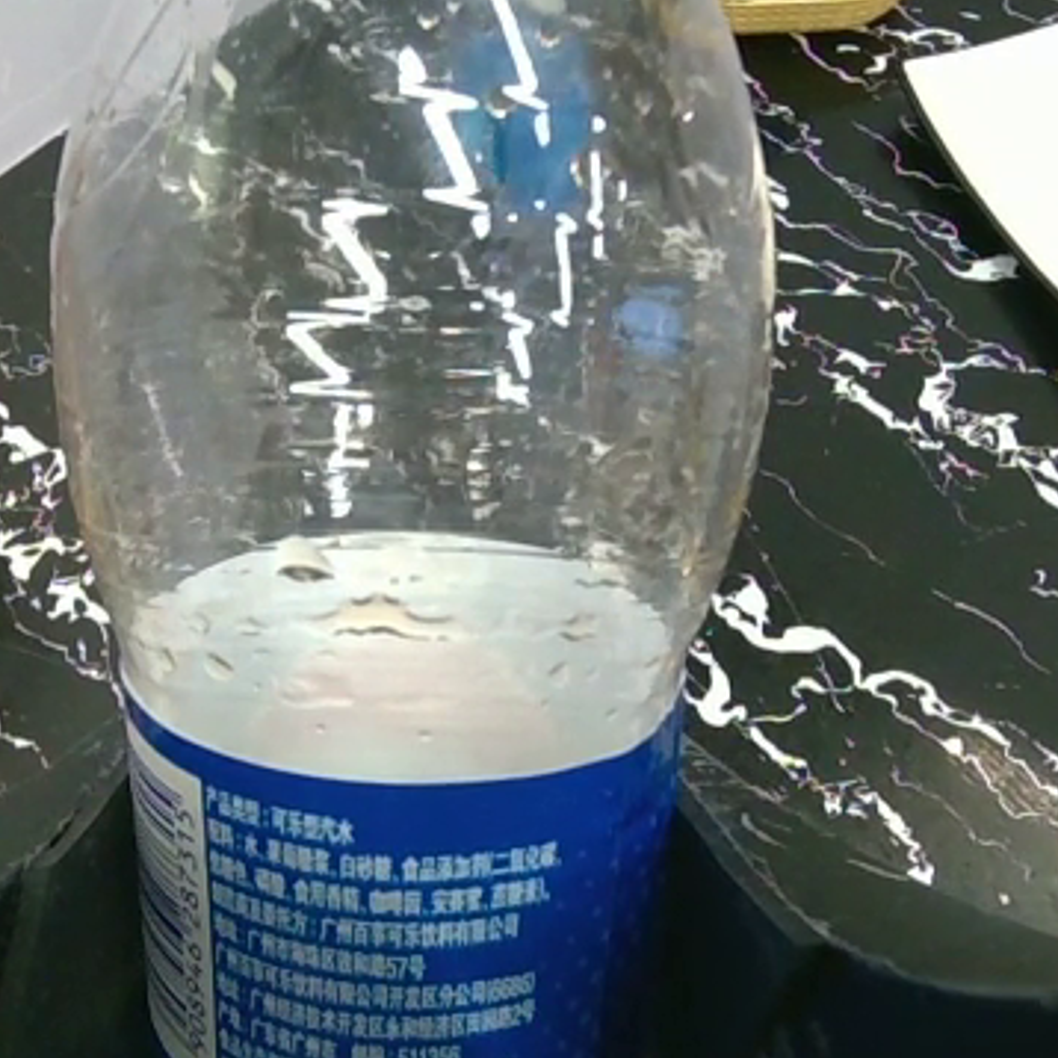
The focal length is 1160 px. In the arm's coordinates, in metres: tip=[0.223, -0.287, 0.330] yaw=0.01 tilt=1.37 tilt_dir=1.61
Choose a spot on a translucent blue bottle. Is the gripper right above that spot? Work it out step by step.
Translucent blue bottle: at (412, 237)
Where the gripper would land: (412, 715)
Error right in the image ≈ 0.012 m
Error up in the image ≈ 0.007 m
Image right, in the arm's axes = (cos(yaw), sin(yaw)) = (cos(0.01), sin(0.01)) = (1.000, 0.010)
Image up, in the arm's axes = (-sin(yaw), cos(yaw)) = (-0.010, 1.000)
Move = error right × image right + error up × image up = 0.012 × (1.000, 0.010) + 0.007 × (-0.010, 1.000) = (0.012, 0.007) m
New position = tip + move = (0.223, -0.287) + (0.012, 0.007) = (0.235, -0.280) m
Distance to move = √(0.012² + 0.007²) = 0.014 m
Lined up (within 0.02 m)? 0.014 < 0.02, so yes
